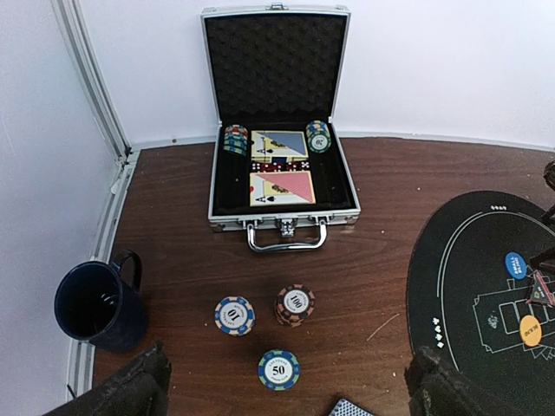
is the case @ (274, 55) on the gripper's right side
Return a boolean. False
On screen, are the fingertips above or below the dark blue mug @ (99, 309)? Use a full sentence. The fingertips appear below the dark blue mug @ (99, 309) in the shot.
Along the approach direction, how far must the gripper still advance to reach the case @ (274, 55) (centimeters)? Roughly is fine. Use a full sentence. Looking down the gripper's axis, the fingertips are behind the case @ (274, 55) by 39 cm.
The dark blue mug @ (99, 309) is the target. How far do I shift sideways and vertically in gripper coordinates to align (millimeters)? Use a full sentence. It's 239 mm left and 148 mm down in the gripper's frame.
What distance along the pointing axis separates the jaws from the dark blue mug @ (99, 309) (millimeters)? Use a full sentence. Ignoring sideways offset, the dark blue mug @ (99, 309) is ahead of the fingertips along the gripper's axis by 166 mm.
